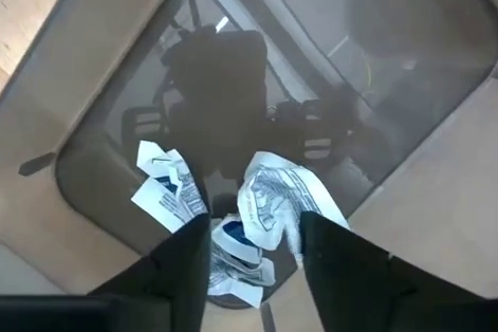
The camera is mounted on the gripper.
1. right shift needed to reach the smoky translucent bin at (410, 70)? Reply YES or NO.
YES.
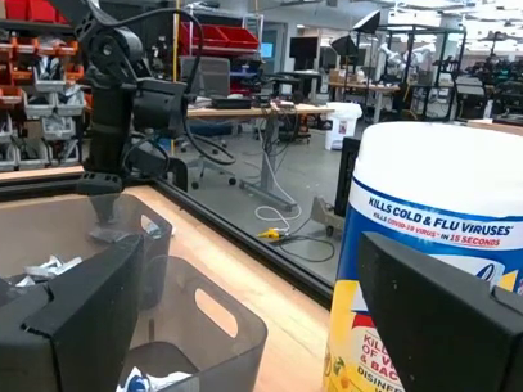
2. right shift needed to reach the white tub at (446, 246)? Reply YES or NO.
YES.
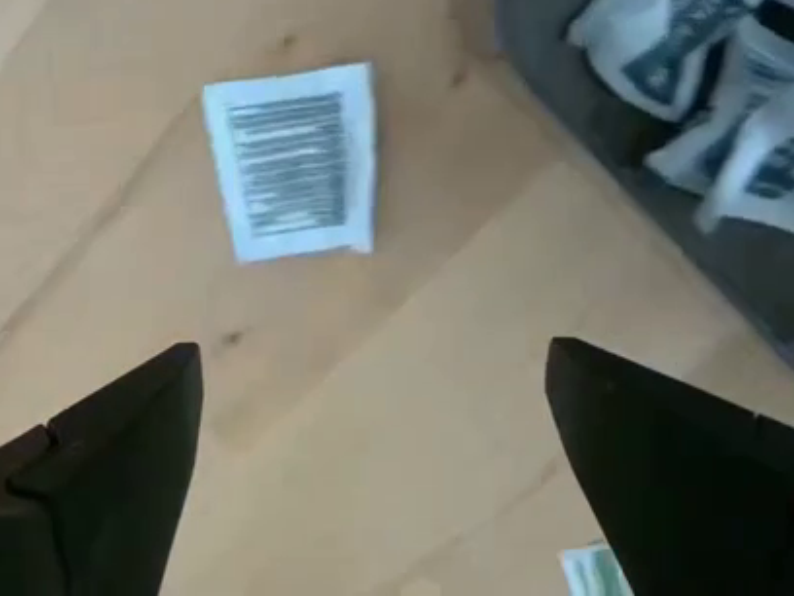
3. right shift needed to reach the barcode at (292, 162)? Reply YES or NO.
NO.
